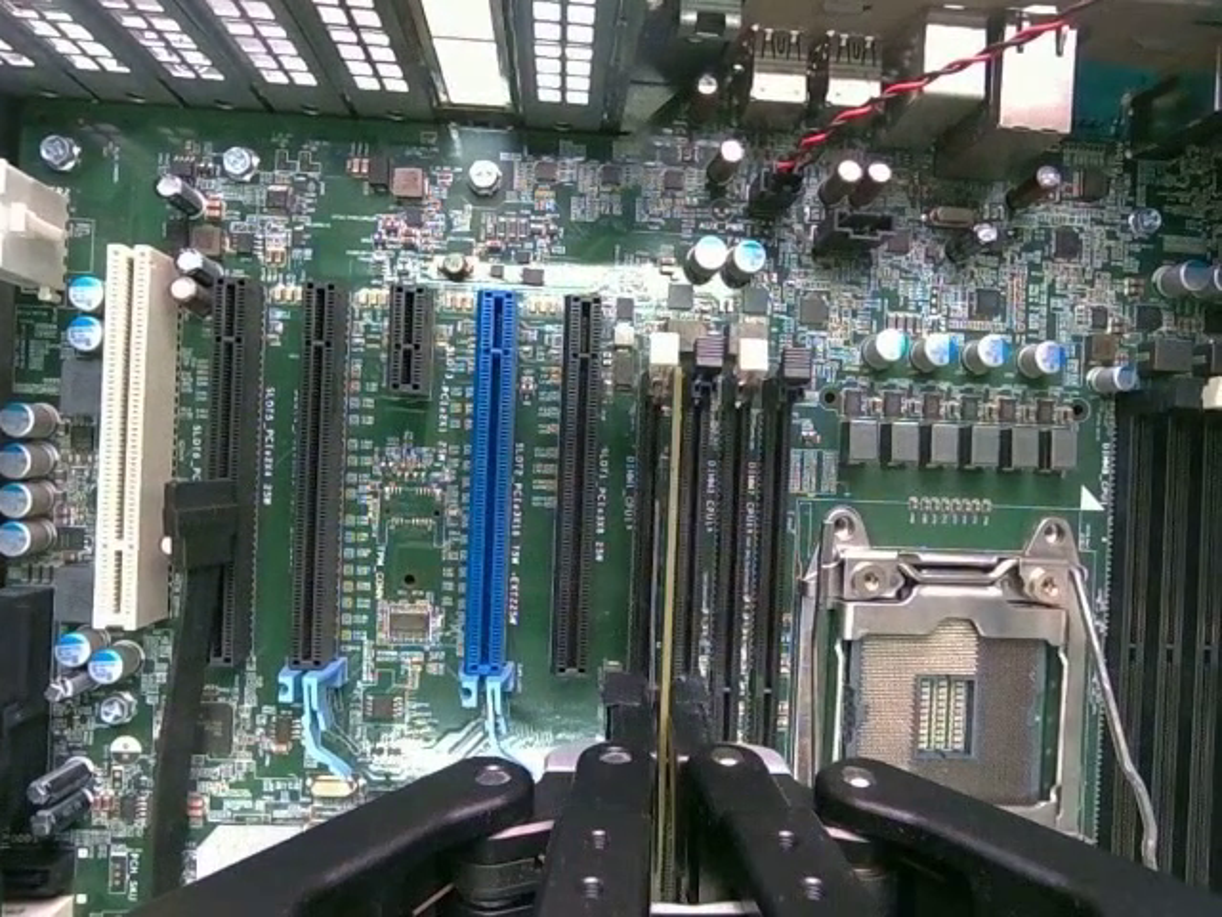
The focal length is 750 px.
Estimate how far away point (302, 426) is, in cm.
17.8
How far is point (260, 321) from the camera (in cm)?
18.1
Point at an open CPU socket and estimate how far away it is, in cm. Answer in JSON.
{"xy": [948, 688], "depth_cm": 19.1}
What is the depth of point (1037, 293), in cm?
19.4
